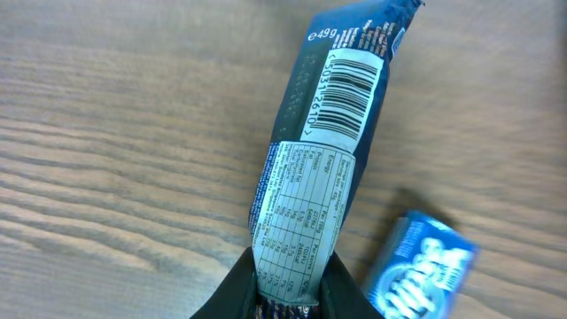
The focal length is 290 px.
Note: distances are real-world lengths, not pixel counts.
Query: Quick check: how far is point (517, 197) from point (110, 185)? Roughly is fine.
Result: 26 centimetres
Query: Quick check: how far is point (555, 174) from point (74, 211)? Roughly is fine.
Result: 31 centimetres
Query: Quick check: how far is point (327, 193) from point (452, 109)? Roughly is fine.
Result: 16 centimetres
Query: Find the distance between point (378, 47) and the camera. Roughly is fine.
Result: 8 centimetres
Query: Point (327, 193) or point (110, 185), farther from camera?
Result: Point (110, 185)
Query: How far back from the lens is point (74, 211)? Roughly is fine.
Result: 18 centimetres
